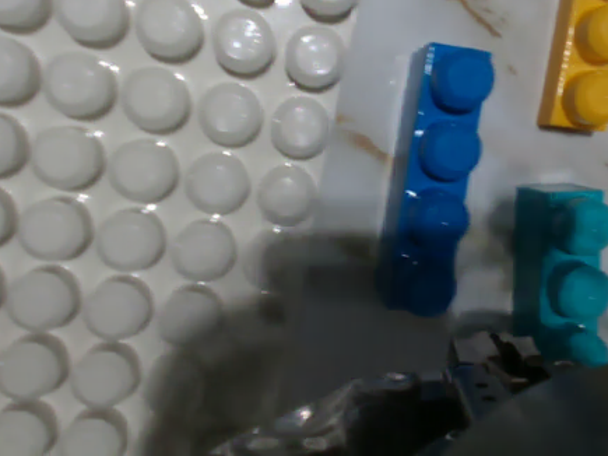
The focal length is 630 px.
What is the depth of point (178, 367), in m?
0.29
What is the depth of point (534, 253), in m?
0.32
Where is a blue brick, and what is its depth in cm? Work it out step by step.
Location: (452, 72)
Edges: (410, 311), (456, 46)
Apparent size = sqrt((456 - 410)^2 + (311 - 46)^2) = 269 px
Real size: about 11.9 cm
Depth = focal length * real size / apparent size = 630 * 11.9 / 269 = 27.9 cm
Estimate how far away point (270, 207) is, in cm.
28.7
